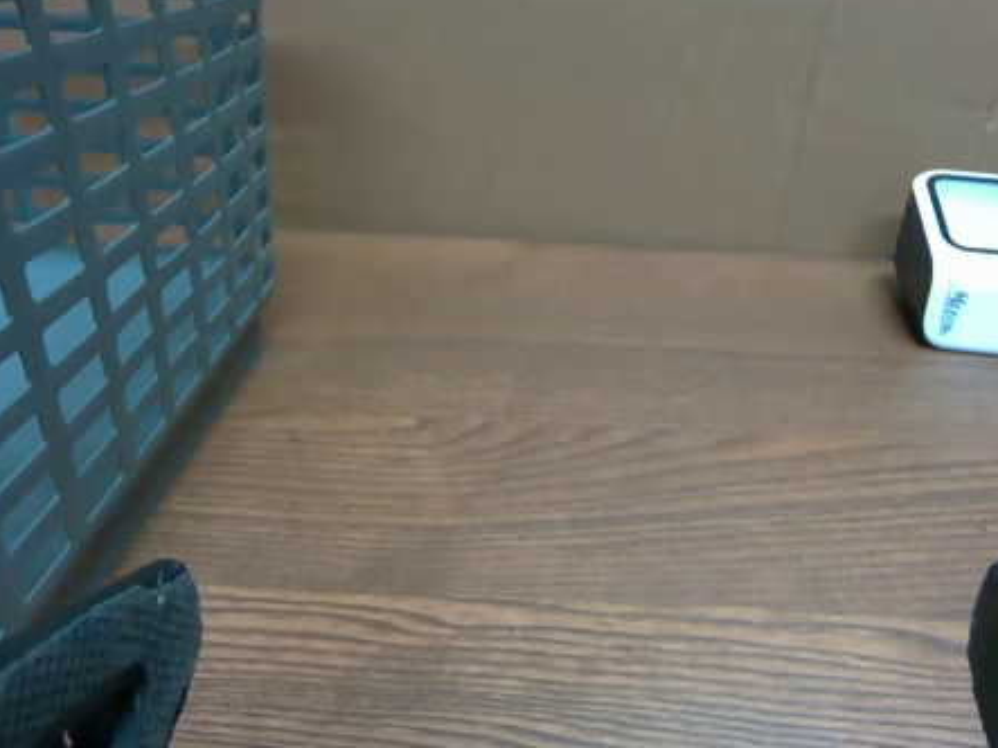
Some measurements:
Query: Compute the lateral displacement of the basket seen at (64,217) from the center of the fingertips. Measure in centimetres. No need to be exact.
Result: Around 16 centimetres to the left.
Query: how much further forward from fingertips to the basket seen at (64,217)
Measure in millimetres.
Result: About 149 millimetres.
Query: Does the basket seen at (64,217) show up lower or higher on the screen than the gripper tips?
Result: The basket seen at (64,217) is higher in the picture.
